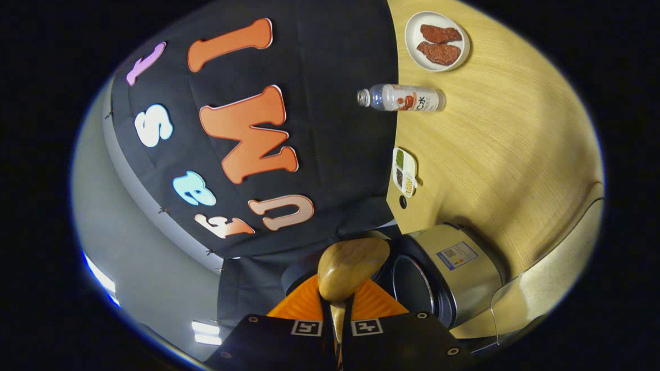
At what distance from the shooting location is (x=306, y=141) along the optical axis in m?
0.609

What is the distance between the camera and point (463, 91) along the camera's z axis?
0.221 m

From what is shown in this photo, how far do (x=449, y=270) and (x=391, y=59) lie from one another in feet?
2.054

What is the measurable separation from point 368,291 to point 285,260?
0.946m

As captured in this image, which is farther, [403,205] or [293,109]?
[403,205]

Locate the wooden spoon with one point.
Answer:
(351, 265)

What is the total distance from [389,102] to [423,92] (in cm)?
8.0

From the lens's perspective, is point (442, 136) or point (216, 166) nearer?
point (442, 136)

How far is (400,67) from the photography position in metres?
0.400

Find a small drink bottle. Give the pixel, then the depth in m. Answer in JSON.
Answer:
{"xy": [403, 98], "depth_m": 0.275}

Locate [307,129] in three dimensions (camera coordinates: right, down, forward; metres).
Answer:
(-0.075, -0.214, 0.578)

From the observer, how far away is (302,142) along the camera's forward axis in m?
0.608

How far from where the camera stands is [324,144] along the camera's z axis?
629mm

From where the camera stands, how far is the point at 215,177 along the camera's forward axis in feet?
2.058

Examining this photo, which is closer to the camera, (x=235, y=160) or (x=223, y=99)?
(x=223, y=99)

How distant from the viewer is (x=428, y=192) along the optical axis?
1.551ft

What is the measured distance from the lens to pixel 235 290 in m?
0.904

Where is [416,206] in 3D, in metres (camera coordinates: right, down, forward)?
(0.300, 0.081, 0.575)

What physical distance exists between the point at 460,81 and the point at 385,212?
0.810 m
